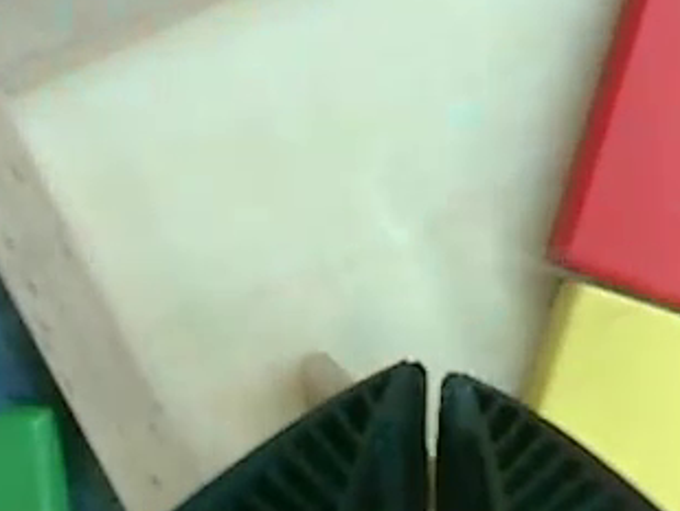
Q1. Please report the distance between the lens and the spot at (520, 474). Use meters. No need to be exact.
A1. Approximately 0.10 m.

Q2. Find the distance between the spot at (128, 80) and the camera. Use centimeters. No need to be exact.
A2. Approximately 13 cm.

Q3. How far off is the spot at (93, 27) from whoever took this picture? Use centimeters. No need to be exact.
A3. Approximately 12 cm.

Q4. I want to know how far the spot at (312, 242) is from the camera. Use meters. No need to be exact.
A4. Approximately 0.13 m.

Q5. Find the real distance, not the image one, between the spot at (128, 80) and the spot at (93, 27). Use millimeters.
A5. Approximately 8 mm.

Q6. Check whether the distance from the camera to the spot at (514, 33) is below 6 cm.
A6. No.

